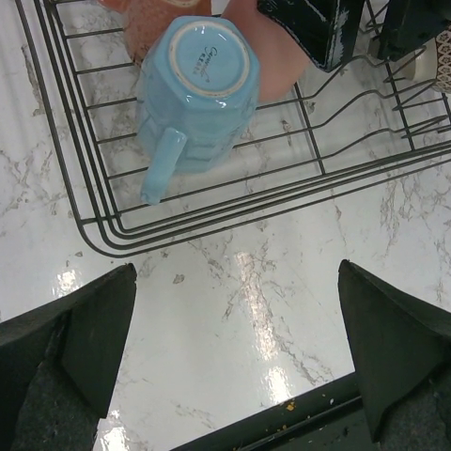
Q: Which sideways direction is toward the light-blue mug located at (198, 86) for the gripper, left or right?
[1] left
[2] right
A: [1] left
Q: Would the dish rack located at (354, 129) be too far for the gripper if its fingertips can move just 20 centimetres?
[1] No
[2] Yes
A: [2] Yes
Q: Suppose the gripper extends 20 centimetres forward. Do the fingertips end up short of the point level with the light-blue mug located at (198, 86)?
[1] Yes
[2] No
A: [2] No
